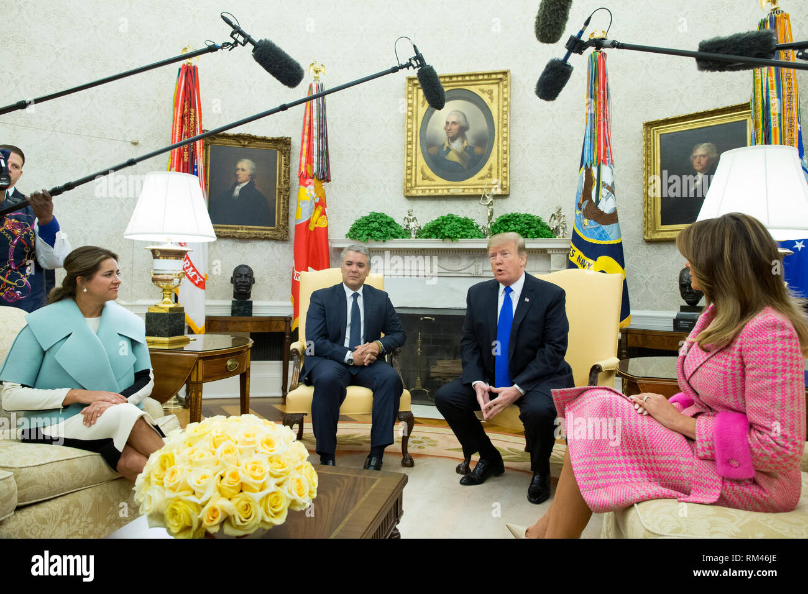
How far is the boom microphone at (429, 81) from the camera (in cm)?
221.7
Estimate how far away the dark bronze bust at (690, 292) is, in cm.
416.4
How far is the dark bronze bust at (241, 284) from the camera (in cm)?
529.3
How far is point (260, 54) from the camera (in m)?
1.95
